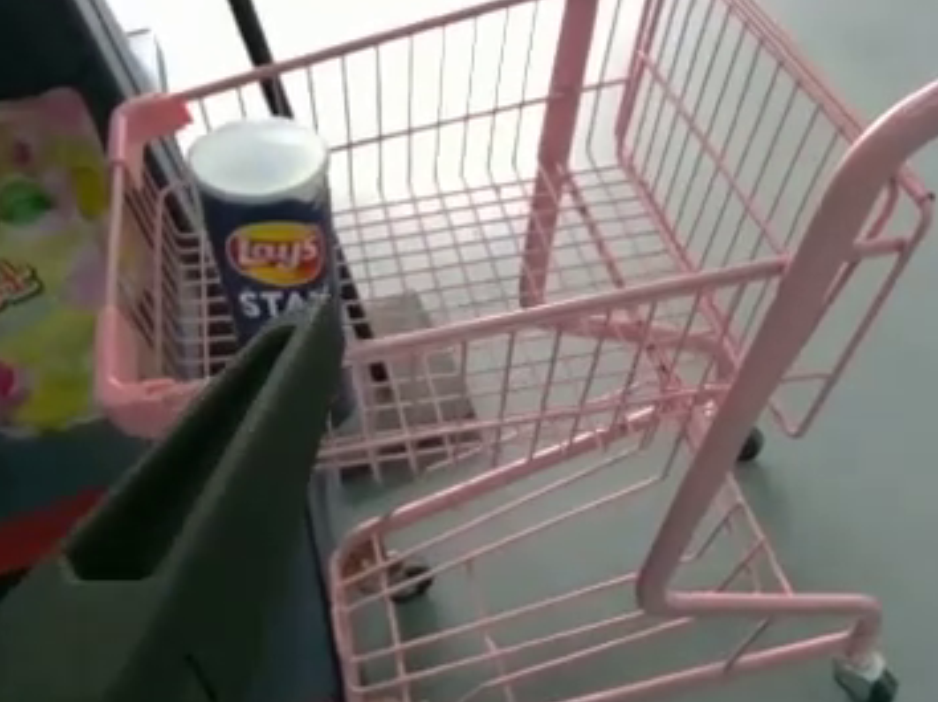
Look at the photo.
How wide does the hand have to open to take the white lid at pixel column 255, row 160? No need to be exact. 7 cm
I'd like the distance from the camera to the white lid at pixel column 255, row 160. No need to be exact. 44 cm
